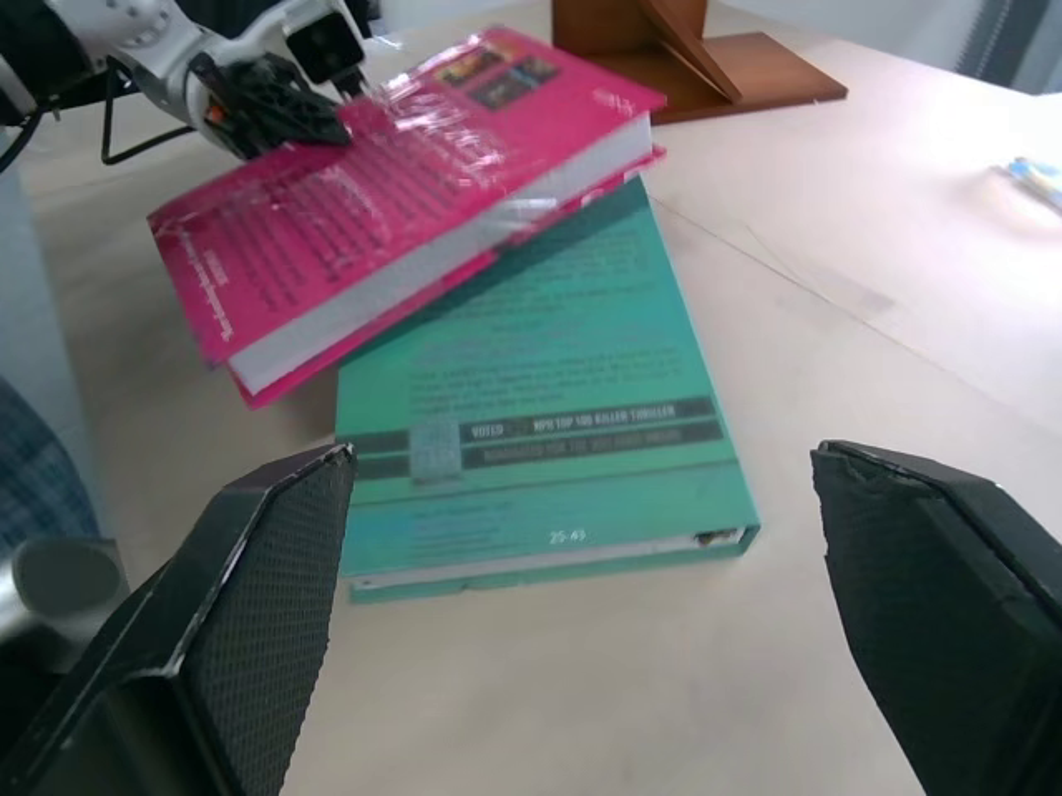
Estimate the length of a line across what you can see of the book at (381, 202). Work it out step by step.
Actual span ≈ 25.2 cm
Edge pixels: (190, 320), (599, 69)
Apparent span = √((599 - 190)² + (320 - 69)²) = 480 px
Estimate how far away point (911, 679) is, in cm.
7.4
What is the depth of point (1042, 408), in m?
0.300
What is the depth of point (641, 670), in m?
0.222
